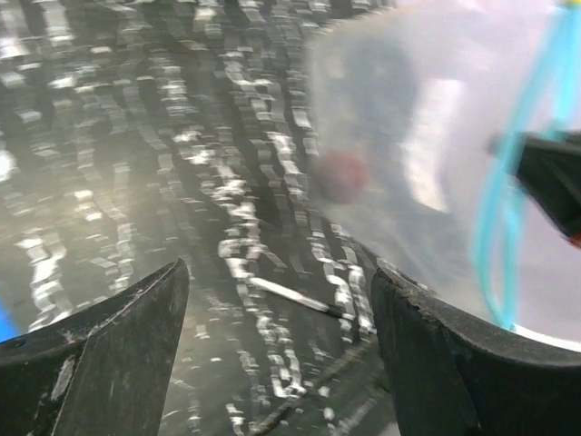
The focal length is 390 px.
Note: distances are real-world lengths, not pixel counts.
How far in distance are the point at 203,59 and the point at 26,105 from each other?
0.683 ft

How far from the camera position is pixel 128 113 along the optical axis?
0.406m

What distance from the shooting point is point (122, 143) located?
15.62 inches

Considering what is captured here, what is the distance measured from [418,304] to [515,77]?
0.198 meters

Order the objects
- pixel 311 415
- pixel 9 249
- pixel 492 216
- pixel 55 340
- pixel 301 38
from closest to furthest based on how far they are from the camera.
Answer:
pixel 55 340
pixel 492 216
pixel 9 249
pixel 311 415
pixel 301 38

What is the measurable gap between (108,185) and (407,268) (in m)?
0.299

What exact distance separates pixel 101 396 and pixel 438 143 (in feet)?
0.856

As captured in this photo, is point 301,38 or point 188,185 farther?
point 301,38

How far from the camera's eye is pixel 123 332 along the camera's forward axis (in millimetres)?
89

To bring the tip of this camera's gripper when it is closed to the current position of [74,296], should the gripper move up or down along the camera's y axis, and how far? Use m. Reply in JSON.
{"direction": "down", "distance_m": 0.051}

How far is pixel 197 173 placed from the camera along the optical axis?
44.7 centimetres

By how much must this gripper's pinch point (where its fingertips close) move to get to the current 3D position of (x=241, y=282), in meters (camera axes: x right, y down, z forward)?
(-0.052, 0.055, 0.314)

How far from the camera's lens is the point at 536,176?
0.917 ft

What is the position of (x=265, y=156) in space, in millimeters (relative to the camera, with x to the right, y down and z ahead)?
(-33, -80, 516)

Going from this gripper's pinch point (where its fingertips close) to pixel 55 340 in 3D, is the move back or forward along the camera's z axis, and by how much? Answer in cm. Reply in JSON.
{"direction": "back", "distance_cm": 7.5}

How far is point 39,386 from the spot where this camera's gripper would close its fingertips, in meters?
0.096

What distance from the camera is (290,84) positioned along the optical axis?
0.567 m

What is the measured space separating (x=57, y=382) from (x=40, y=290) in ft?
1.056

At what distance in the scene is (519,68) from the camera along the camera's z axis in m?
0.230

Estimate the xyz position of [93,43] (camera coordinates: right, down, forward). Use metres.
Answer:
(-0.200, -0.178, 0.394)

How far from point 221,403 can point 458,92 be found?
1.234ft

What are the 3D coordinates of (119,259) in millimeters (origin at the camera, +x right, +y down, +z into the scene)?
(-167, 40, 377)

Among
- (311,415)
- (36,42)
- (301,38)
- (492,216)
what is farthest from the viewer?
(301,38)

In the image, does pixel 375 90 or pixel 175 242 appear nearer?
pixel 375 90

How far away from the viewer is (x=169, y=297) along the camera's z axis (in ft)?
0.406

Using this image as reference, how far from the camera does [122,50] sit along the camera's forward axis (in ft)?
1.350

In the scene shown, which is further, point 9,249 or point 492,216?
point 9,249
